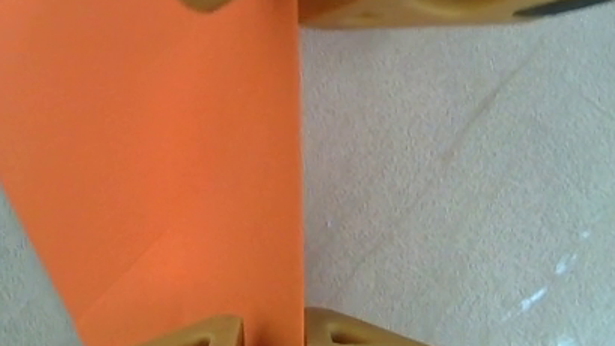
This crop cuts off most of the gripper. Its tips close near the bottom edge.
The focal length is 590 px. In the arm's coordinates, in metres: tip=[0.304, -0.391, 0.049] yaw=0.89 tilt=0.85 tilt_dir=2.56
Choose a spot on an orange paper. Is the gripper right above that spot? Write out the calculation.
Orange paper: at (133, 118)
Where the gripper would land: (266, 335)
Error right in the image ≈ -0.033 m
Error up in the image ≈ 0.048 m
Image right, in the arm's axes = (cos(yaw), sin(yaw)) = (cos(0.89), sin(0.89)) = (0.629, 0.777)
Image up, in the arm's axes = (-sin(yaw), cos(yaw)) = (-0.777, 0.629)
Move = error right × image right + error up × image up = -0.033 × (0.629, 0.777) + 0.048 × (-0.777, 0.629) = (-0.058, 0.005) m
Target = tip + move = (0.304, -0.391) + (-0.058, 0.005) = (0.246, -0.386) m
Length of the move = √((-0.058)² + 0.005²) = 0.058 m
Lined up (within 0.02 m)? 0.058 ≥ 0.02, so no
